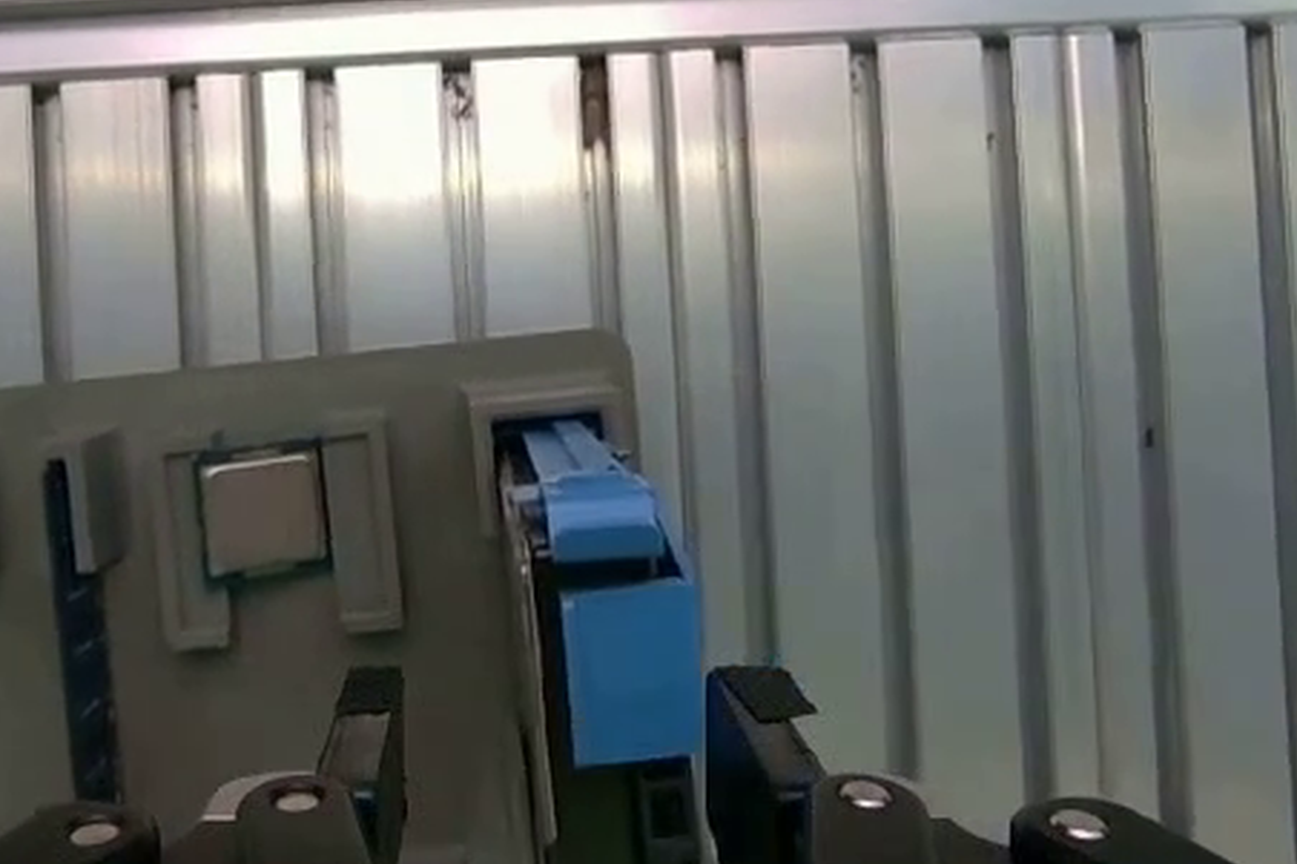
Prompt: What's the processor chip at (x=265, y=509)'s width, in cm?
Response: 3.2 centimetres

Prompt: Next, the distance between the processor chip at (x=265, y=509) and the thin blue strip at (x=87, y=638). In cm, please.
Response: 5.8 centimetres

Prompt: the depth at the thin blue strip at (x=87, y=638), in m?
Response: 0.306 metres

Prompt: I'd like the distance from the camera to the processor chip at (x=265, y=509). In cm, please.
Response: 31.1 centimetres

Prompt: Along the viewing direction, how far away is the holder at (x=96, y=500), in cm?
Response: 30.2 centimetres

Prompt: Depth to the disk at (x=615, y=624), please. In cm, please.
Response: 17.1 centimetres

